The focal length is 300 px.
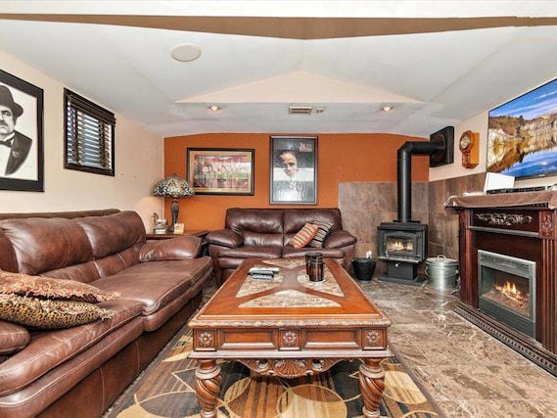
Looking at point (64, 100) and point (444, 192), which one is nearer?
point (64, 100)

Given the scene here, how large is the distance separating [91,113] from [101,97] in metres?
0.18

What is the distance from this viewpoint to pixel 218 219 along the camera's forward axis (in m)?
4.75

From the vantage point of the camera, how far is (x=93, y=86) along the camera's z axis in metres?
2.74

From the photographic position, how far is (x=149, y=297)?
1.90 metres

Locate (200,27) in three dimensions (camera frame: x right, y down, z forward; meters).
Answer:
(-0.59, -1.38, 2.28)

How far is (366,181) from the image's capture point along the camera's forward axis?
4660 mm

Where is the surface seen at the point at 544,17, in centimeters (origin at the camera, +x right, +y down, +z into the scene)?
(161, -116, 173)

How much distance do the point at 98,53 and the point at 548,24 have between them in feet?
10.3

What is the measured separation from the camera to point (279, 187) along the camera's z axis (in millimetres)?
4690

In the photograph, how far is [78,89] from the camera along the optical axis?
275 cm

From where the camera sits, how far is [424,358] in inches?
78.5

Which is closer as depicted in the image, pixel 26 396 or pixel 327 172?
pixel 26 396

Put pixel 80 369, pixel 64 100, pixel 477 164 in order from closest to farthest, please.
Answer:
1. pixel 80 369
2. pixel 64 100
3. pixel 477 164

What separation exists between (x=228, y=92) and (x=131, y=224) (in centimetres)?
178

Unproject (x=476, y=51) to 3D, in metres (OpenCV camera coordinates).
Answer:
(1.55, -1.24, 2.28)

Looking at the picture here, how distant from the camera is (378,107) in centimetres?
348

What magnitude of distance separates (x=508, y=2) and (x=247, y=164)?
11.8 ft

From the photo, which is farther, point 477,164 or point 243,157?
point 243,157

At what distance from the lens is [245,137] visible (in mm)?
4693

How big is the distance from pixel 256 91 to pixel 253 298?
2.55 metres

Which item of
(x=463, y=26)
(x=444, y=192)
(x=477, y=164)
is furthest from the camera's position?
(x=444, y=192)

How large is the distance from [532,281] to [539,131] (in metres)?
1.33
